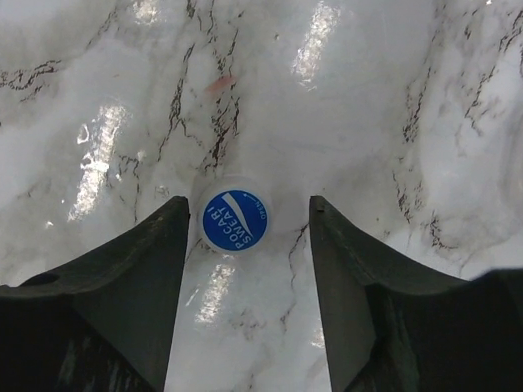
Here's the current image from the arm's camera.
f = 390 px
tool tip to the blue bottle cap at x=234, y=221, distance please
0.3 in

